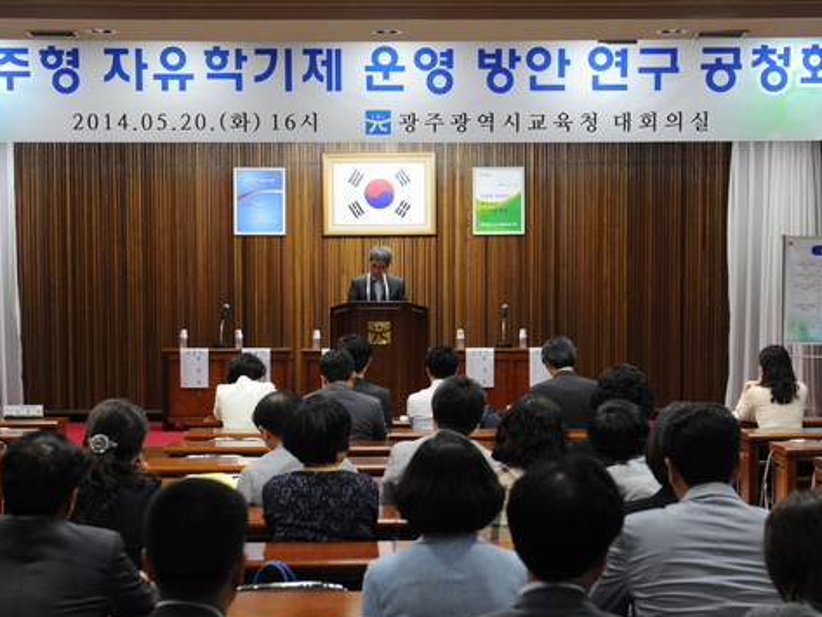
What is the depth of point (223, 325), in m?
17.93
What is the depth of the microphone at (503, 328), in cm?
1800.0
